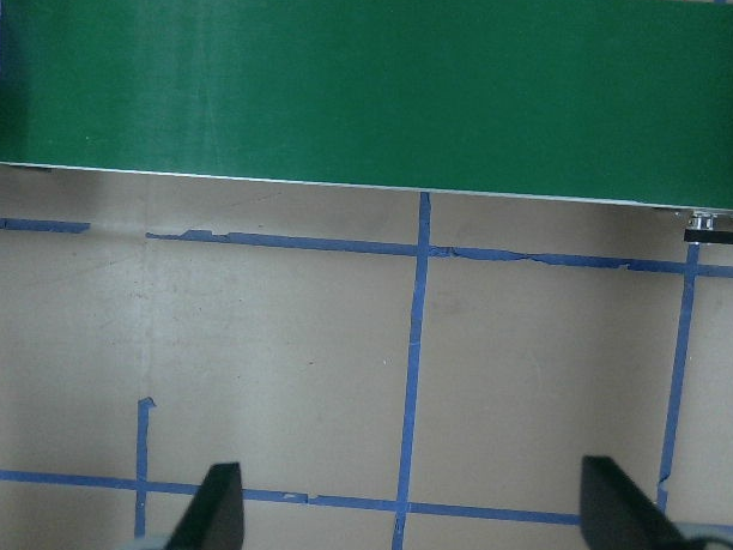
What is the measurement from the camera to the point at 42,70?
1.377 ft

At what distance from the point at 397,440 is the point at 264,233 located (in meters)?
0.229

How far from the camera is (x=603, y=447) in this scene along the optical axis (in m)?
0.515

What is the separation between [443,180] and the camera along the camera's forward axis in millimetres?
417

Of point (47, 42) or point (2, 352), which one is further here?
point (2, 352)

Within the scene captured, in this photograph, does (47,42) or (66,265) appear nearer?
(47,42)

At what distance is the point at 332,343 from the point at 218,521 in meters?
0.391

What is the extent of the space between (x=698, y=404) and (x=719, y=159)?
0.231m

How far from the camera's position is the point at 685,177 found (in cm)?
41.2

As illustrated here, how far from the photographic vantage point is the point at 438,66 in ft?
1.350

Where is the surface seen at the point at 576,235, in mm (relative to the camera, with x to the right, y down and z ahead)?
(189, -36, 496)

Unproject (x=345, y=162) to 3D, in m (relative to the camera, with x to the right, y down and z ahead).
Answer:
(-0.016, -0.085, 0.419)

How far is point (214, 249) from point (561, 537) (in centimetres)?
42.3

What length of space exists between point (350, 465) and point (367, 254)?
200mm

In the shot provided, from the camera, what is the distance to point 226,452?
1.735ft

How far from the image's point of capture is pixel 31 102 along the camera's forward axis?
16.61 inches

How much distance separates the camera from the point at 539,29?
40.7cm

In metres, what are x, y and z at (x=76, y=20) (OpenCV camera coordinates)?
(-0.219, -0.192, 0.416)

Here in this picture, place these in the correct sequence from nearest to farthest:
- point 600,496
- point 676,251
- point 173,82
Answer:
point 600,496 → point 173,82 → point 676,251

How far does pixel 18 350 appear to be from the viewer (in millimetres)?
526

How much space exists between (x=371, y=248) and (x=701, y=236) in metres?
0.273

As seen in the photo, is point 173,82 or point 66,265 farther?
point 66,265

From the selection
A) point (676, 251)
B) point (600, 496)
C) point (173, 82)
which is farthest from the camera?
point (676, 251)
